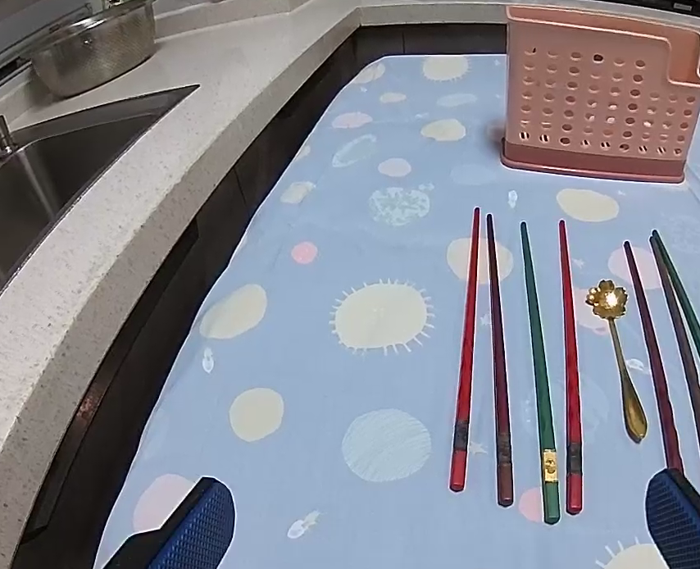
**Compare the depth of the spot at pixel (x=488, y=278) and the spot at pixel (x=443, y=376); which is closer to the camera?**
the spot at pixel (x=443, y=376)

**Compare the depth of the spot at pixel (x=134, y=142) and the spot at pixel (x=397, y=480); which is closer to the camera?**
the spot at pixel (x=397, y=480)

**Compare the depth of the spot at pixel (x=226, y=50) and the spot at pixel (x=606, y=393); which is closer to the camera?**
the spot at pixel (x=606, y=393)

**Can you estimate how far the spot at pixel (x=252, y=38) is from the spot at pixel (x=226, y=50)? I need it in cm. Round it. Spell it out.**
six centimetres

